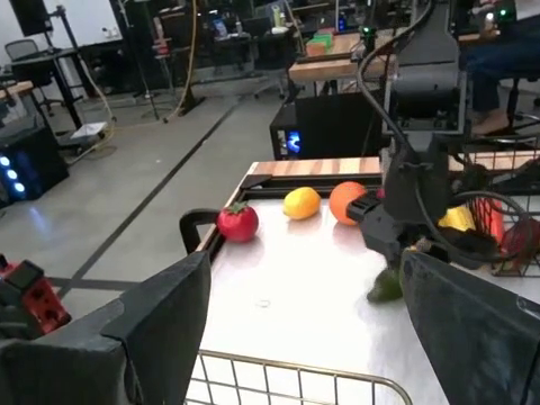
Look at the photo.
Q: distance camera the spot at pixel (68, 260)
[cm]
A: 220.3 cm
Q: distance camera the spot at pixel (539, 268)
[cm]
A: 48.4 cm
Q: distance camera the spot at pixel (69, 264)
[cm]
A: 215.4 cm
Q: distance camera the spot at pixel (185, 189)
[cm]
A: 277.2 cm
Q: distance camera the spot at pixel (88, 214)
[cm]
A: 267.3 cm
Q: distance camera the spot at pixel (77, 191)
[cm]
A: 306.9 cm
